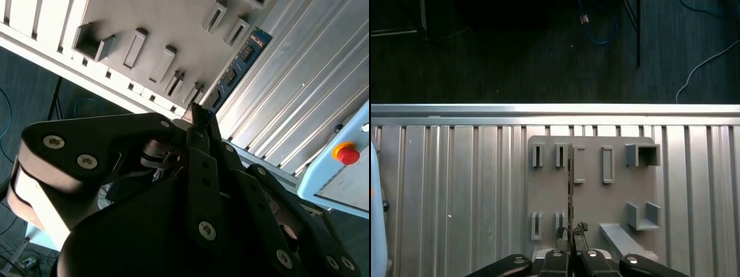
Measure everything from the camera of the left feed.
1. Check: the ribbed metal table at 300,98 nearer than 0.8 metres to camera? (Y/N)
Y.
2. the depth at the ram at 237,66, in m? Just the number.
0.145
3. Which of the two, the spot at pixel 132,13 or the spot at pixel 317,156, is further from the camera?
spot at pixel 317,156
